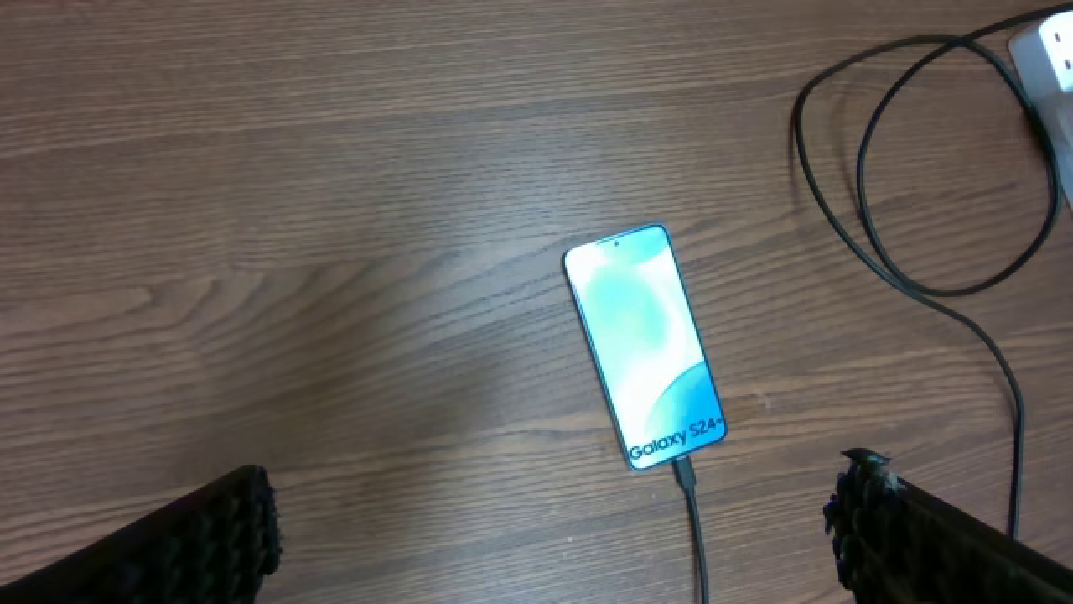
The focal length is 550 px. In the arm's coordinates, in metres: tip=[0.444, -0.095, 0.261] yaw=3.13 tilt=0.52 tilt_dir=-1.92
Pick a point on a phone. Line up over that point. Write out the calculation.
Phone: pixel (624, 277)
Where the gripper would land: (458, 367)
Gap right in the picture ~ 0.109 m
Gap up in the picture ~ 0.061 m
Picture right, in the arm's axes = (cos(yaw), sin(yaw)) = (cos(3.13), sin(3.13)) = (-1.000, 0.012)
Picture up, in the arm's axes = (-sin(yaw), cos(yaw)) = (-0.012, -1.000)
Move = gap right * picture right + gap up * picture up = 0.109 * (-1.000, 0.012) + 0.061 * (-0.012, -1.000) = (-0.110, -0.060) m
Goal = tip + move = (0.444, -0.095) + (-0.110, -0.060) = (0.334, -0.155) m
Distance to move = sqrt((-0.110)**2 + (-0.060)**2) = 0.125 m
Lined up before moving (within 0.02 m)? 0.125 >= 0.02, so no
